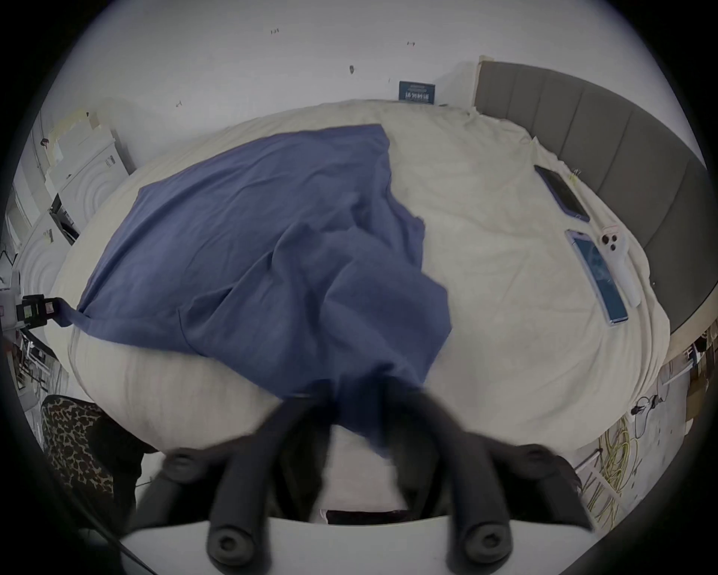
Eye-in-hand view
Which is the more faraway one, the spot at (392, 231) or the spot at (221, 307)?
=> spot at (392, 231)
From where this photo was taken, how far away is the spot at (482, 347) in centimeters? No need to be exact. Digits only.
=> 14
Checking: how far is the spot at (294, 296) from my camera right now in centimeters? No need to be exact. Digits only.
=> 16
